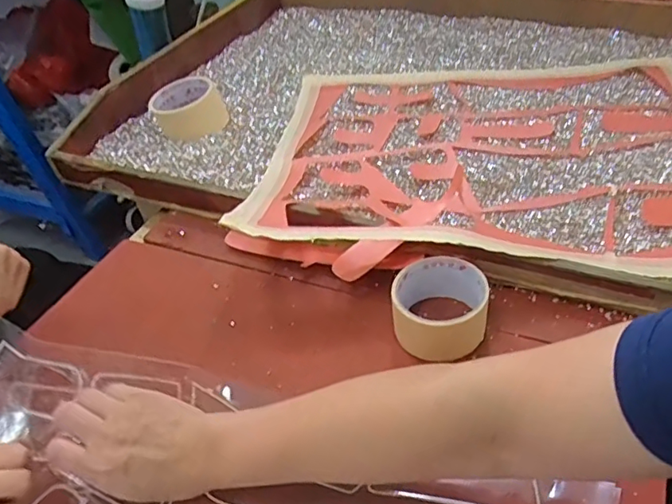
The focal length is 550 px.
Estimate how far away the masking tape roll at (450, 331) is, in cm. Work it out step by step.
Endpoints: (439, 256), (439, 362)
Physical span ≈ 9.9 cm
Apparent span = 362 - 256 = 106 px
Distance from the camera = focal length · physical span / apparent span = 550 · 9.9 / 106 = 51.4 cm
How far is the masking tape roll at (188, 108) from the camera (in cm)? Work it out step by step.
Endpoints: (154, 121), (223, 97)
Physical span ≈ 10.0 cm
Apparent span = √((223 - 154)² + (121 - 97)²) = 73 px
Distance from the camera = focal length · physical span / apparent span = 550 · 10.0 / 73 = 75.3 cm
